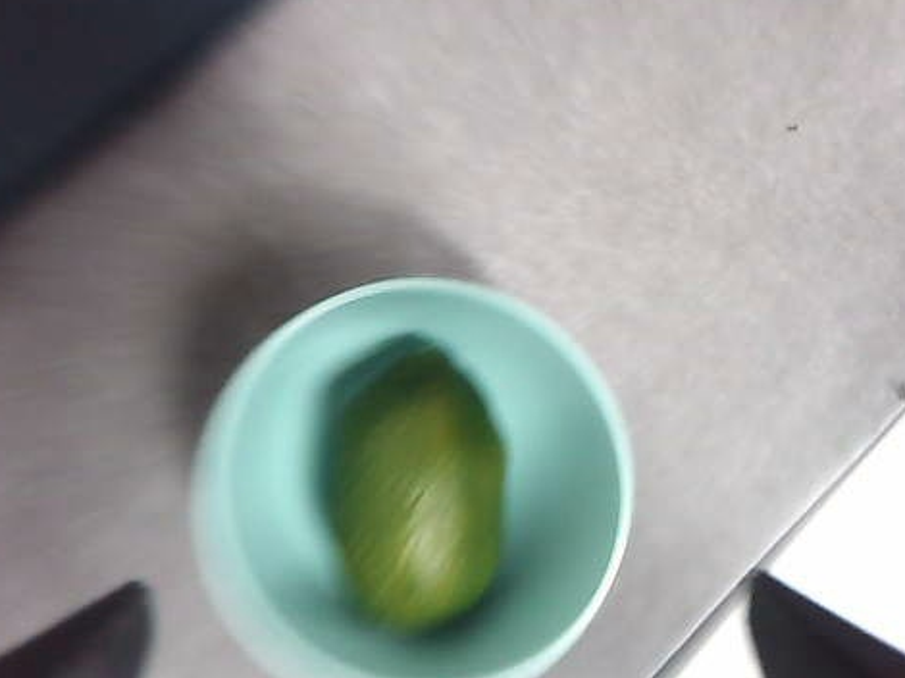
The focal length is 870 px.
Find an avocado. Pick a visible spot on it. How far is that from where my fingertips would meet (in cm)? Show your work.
Where the fingertips would meet: at (458, 600), depth ≈ 12.3 cm
Avocado: at (418, 455), depth ≈ 25.7 cm
Ahead = object depth - fingertip depth = 25.7 - 12.3 = 13.4 cm
Right of the fingertips ≈ -1.1 cm
Down from the fingertips ≈ -1.0 cm
Total distance = √(ahead² + right² + down²) = √(13.4² + (-1.1)² + (-1.0)²) = 13.5 cm
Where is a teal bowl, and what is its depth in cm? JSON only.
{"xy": [276, 519], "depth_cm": 27.2}
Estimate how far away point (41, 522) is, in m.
0.278
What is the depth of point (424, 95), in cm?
30.5
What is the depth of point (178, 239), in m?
0.288
